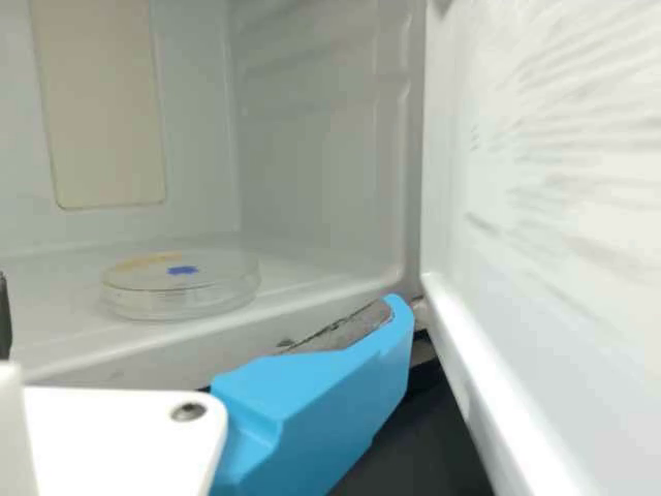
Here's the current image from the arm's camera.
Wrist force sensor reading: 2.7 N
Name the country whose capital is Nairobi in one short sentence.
Nairobi is the capital of Kenya.
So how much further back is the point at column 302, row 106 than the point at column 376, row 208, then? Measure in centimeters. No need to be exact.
~6 centimetres
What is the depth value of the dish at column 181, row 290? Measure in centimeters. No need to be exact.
~32 centimetres
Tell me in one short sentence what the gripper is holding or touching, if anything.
The gripper doesn't appear to be holding anything.
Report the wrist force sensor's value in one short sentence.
The wrist force sensor reads 2.7 N.
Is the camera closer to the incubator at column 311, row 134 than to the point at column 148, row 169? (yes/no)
yes
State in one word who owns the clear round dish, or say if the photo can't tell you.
Unknown
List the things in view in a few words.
Clear round dish, white compartment, open door, blue-and-white gripper
